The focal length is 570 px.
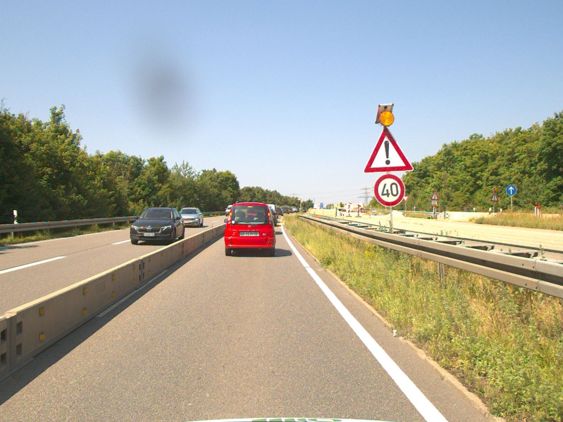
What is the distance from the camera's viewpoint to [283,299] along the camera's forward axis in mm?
9582

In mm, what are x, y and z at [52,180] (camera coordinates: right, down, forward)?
(-14741, -1851, 36144)

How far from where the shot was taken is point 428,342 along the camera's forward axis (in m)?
6.26

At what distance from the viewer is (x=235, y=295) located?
398 inches

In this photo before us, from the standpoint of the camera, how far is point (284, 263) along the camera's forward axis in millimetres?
15900

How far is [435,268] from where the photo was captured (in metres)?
10.2

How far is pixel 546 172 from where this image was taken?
189ft

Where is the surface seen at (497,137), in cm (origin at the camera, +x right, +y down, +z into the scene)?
(2766, -898, 7367)

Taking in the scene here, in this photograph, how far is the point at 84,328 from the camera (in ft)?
23.3

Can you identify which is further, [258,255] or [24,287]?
[258,255]

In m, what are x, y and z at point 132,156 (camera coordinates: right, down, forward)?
(-17.26, -6.05, 65.43)

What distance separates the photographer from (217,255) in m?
18.0

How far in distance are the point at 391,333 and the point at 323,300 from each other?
100 inches

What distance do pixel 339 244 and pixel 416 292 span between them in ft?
32.7

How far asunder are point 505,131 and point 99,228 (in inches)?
2370

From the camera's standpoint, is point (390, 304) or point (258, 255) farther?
point (258, 255)

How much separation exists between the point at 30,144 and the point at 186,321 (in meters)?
27.1

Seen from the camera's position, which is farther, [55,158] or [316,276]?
[55,158]

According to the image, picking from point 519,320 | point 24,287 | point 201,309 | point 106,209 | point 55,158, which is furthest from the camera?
point 106,209

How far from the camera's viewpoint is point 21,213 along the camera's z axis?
2914 cm

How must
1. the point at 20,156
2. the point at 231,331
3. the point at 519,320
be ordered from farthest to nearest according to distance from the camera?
1. the point at 20,156
2. the point at 231,331
3. the point at 519,320

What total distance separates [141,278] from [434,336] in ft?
21.7

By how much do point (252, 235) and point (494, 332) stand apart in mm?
12371
